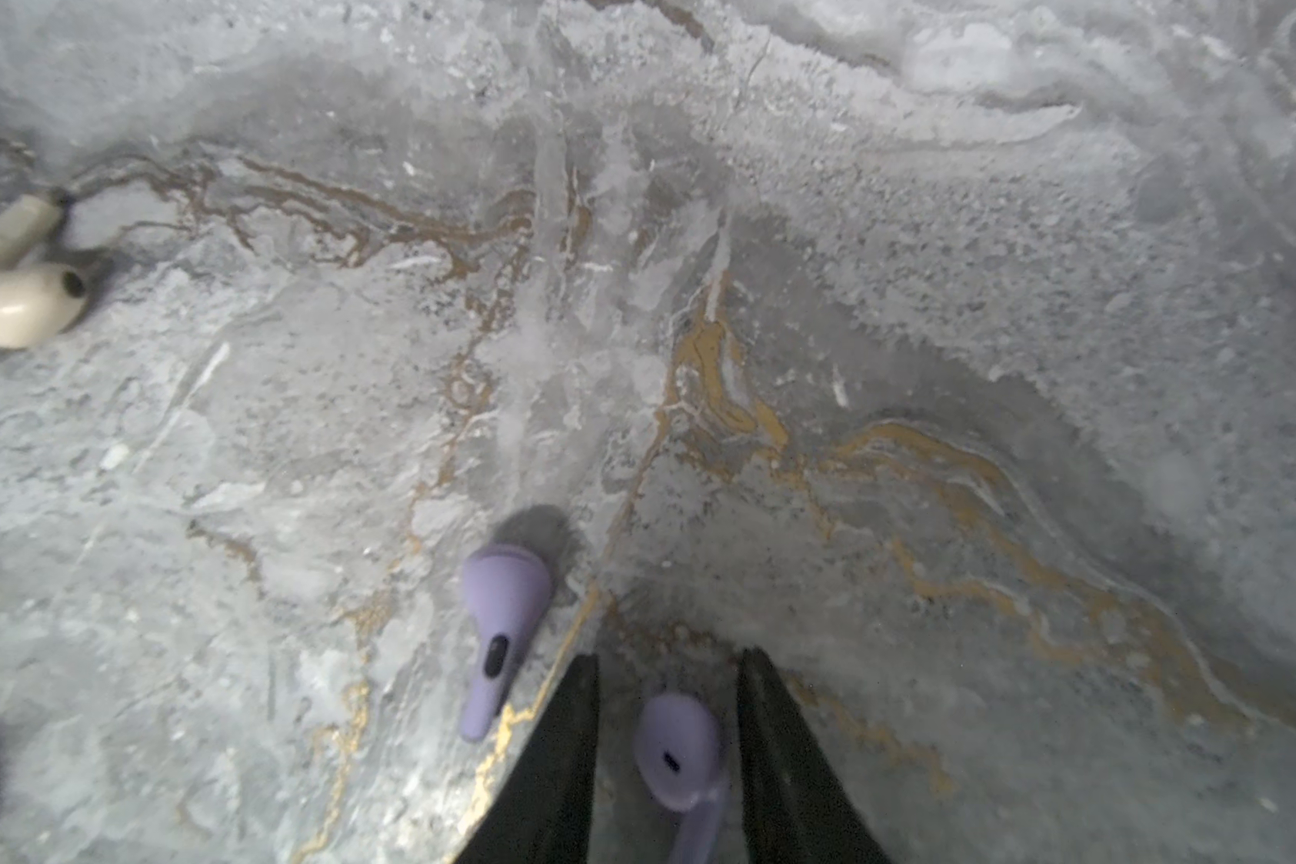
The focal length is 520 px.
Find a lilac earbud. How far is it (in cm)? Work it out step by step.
Location: (676, 740)
Endpoints: (646, 784), (725, 771)
Apparent size = sqrt((725 - 646)^2 + (784 - 771)^2) = 80 px
Real size: about 1.5 cm
Distance = focal length * real size / apparent size = 520 * 1.5 / 80 = 9.8 cm
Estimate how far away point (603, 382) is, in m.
0.11
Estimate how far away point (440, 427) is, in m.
0.11
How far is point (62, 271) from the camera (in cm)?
10.3
